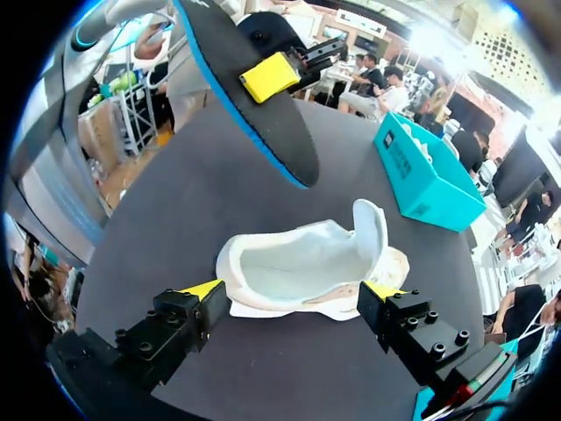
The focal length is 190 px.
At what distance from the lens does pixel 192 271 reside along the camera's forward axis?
0.782 feet

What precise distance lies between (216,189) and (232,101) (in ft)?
0.963

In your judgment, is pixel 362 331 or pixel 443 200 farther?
pixel 443 200

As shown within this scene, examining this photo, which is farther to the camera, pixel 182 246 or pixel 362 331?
pixel 182 246

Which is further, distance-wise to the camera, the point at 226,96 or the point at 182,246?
the point at 182,246

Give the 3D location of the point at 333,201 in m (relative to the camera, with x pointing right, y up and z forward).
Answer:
(0.084, 0.030, 0.377)

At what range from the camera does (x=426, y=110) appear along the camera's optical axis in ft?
10.883

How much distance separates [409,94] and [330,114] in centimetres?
444.8

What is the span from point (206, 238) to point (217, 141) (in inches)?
11.07

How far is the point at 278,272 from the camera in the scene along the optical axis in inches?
8.95

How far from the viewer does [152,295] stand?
198 mm

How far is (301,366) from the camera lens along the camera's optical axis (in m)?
0.189

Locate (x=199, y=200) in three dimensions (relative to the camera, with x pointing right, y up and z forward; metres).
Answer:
(-0.175, 0.029, 0.314)

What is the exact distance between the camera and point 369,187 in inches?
17.01

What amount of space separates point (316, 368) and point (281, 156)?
0.264m

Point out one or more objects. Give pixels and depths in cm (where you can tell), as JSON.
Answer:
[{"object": "shoe", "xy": [307, 263]}, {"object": "insole", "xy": [254, 105], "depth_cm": 8.6}]

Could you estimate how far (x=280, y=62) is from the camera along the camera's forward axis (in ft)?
0.291

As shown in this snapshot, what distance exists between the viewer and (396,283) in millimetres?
224
